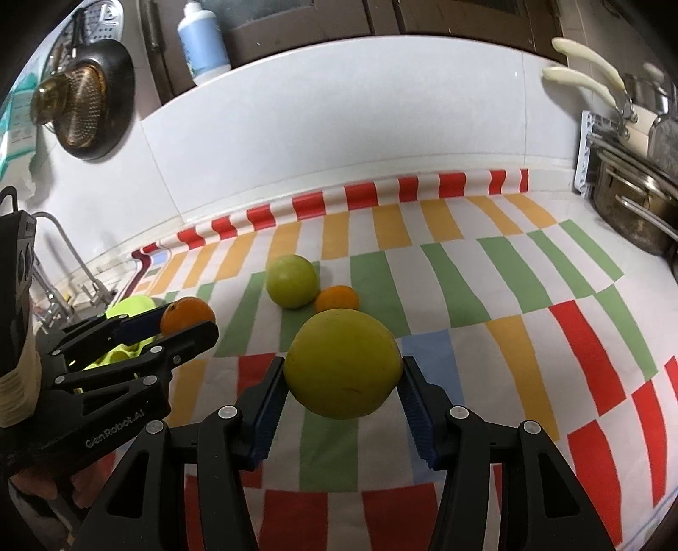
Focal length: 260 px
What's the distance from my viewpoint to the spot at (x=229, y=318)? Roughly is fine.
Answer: 25 cm
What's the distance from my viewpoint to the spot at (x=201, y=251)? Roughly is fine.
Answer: 38 cm
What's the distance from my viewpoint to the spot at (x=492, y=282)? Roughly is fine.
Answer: 22 cm
